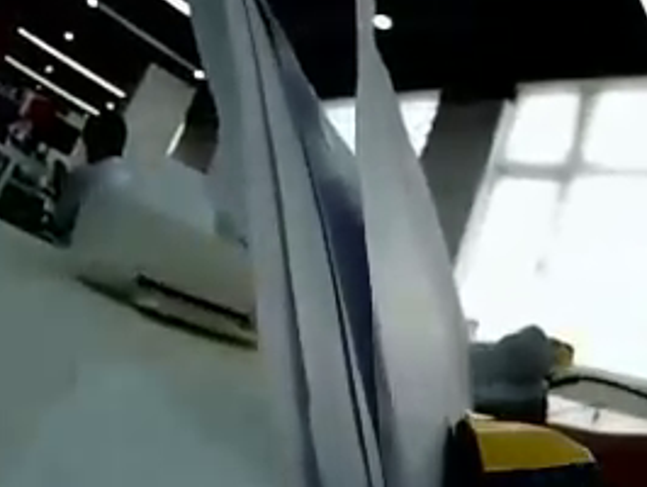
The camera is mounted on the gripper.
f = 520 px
Prompt: Find the depth of the spot at pixel <173, 320>. In centimeters, please. Round it. Use a full sentence.
Response: The spot at pixel <173, 320> sits 77 cm from the camera.

Prompt: Which is more close to camera, the white printer near <171, 244> or the spot at pixel <37, 393>? Use a full sentence.
Response: When the white printer near <171, 244> and the spot at pixel <37, 393> are compared by distance to the camera, the closer is the spot at pixel <37, 393>.

Prompt: What's the range from the camera to the spot at pixel <463, 254> in centimeters? Round it. Use a full sentence.
Response: In this image, the depth of the spot at pixel <463, 254> is roughly 307 cm.

Prompt: Could you estimate how far the spot at pixel <251, 383> is from the camera in centimeters? Round it. Use a full sentence.
Response: Along the camera's viewing axis, the spot at pixel <251, 383> is 56 cm out.

